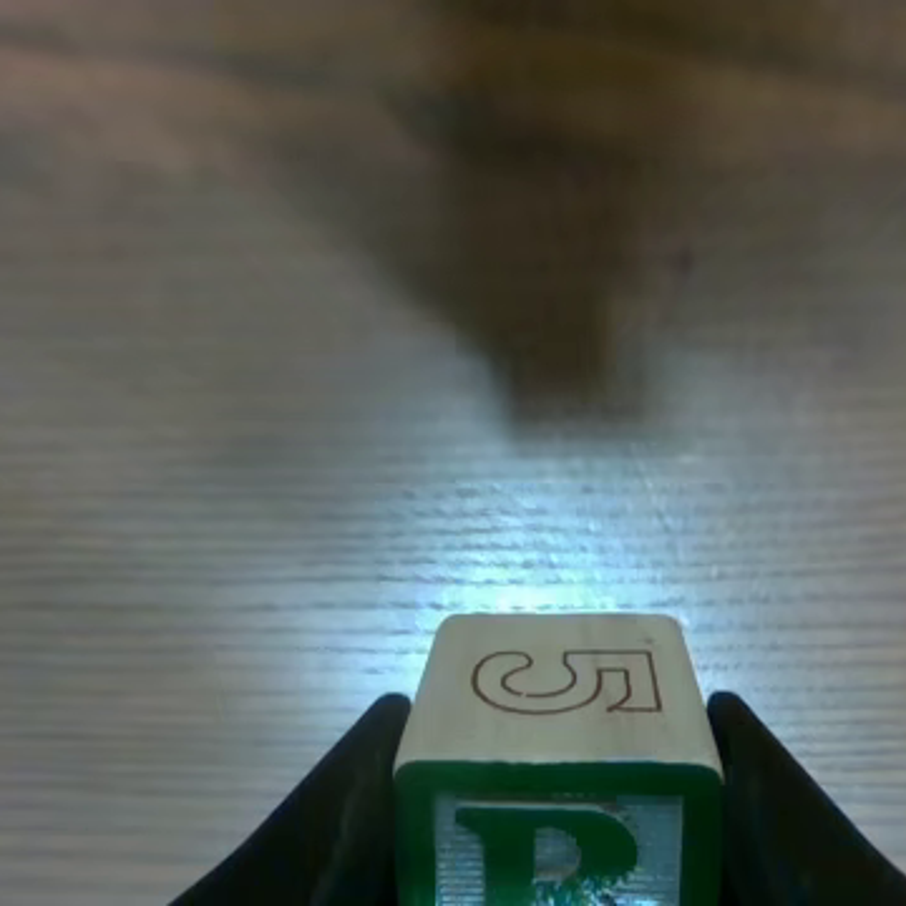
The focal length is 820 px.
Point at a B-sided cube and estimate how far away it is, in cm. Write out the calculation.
Location: (554, 758)
Edges: (398, 760), (718, 760)
Apparent span = 718 − 398 = 320 px
True span ≈ 2.9 cm
Depth = focal length × true span ÷ apparent span = 820 × 2.9 ÷ 320 = 7.4 cm
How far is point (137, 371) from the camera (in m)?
0.147
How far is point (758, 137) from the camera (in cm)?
13.4
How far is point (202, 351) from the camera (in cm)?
14.6
